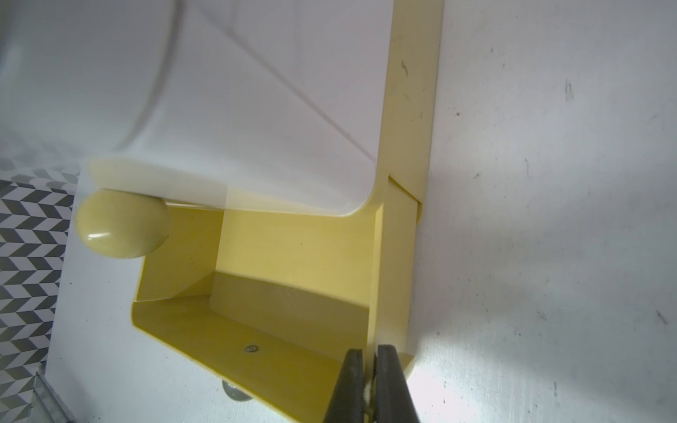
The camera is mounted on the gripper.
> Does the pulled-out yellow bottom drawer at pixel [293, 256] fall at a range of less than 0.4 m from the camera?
yes
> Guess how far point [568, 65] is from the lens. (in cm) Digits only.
12.2
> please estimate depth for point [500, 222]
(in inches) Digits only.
5.1
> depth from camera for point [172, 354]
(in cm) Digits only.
26.0
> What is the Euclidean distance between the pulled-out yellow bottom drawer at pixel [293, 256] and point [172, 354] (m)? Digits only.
0.210
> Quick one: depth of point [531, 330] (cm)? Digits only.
11.8
